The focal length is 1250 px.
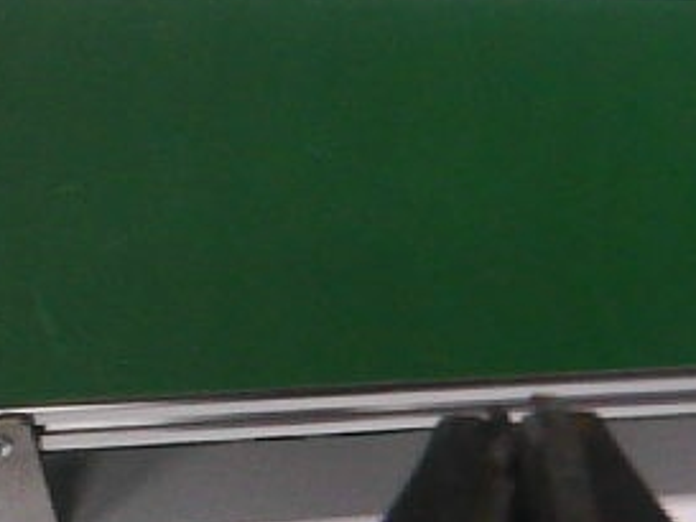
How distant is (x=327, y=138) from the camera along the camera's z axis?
0.368 metres

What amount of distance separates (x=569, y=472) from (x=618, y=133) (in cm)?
28.4

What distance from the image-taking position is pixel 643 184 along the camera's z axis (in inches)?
14.22

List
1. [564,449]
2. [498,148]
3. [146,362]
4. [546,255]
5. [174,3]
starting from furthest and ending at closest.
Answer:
[174,3] > [498,148] > [546,255] > [146,362] > [564,449]

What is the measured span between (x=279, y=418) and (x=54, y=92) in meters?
0.123

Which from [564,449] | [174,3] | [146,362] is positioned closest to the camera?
[564,449]

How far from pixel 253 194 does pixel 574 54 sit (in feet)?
0.382

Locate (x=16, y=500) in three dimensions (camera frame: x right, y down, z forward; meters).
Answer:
(-0.083, 0.061, 0.338)

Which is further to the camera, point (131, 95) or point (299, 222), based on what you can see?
point (131, 95)

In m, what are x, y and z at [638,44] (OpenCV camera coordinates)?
(0.094, -0.071, 0.398)

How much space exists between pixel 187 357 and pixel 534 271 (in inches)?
3.72

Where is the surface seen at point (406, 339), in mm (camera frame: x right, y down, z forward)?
(15, 20, 325)

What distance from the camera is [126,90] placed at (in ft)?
1.234

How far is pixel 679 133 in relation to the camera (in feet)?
1.227

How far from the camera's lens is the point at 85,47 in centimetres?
38.6

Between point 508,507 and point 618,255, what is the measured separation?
247 millimetres

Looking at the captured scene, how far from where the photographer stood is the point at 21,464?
32.4cm

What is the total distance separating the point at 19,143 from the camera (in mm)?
362

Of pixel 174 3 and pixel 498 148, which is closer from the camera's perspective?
pixel 498 148

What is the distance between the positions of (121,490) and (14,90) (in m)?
0.118

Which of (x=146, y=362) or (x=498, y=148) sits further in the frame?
(x=498, y=148)

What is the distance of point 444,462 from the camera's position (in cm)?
10.8

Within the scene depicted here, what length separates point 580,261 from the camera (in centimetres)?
34.2
